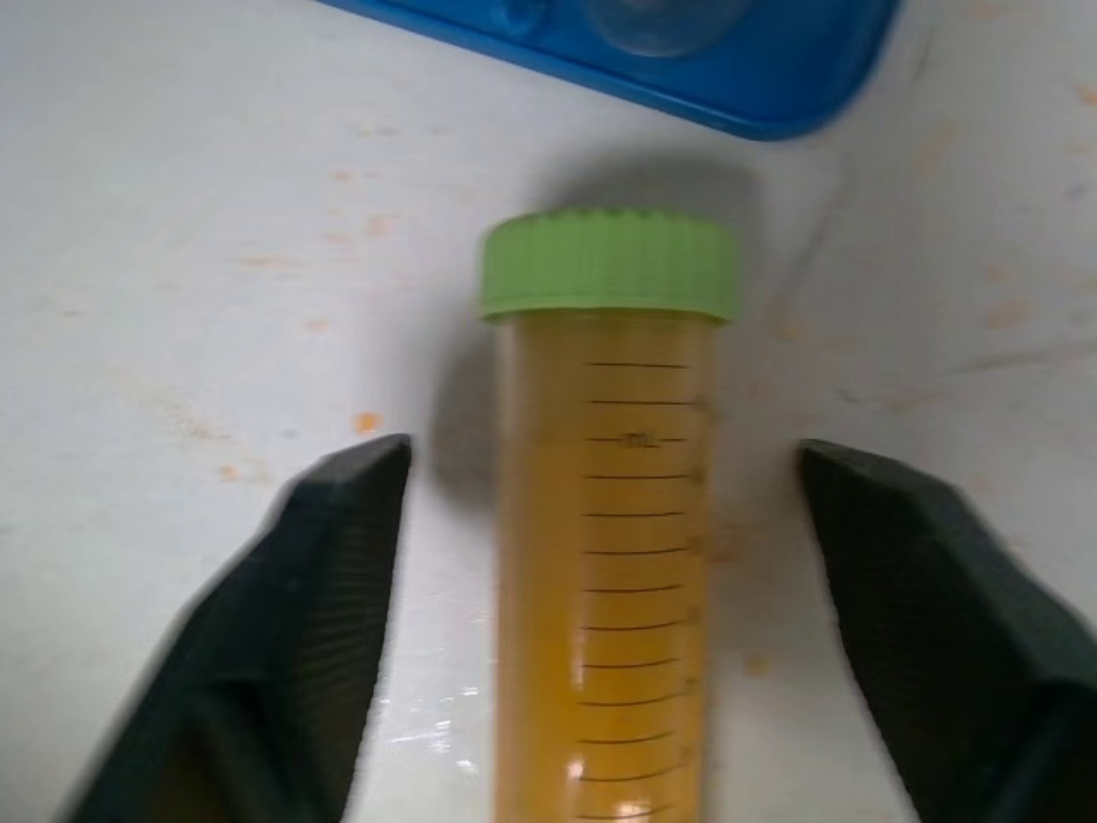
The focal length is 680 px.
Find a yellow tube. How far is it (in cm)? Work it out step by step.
Position in the image: (604, 390)
Endpoints: (501, 565), (702, 568)
Apparent size = √((702 - 501)² + (568 - 565)²) = 201 px
Physical size ≈ 2.7 cm
Distance from the camera = focal length · physical size / apparent size = 680 · 2.7 / 201 = 9.1 cm
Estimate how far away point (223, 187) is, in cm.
12.2
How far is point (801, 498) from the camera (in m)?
0.102
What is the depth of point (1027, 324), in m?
0.103
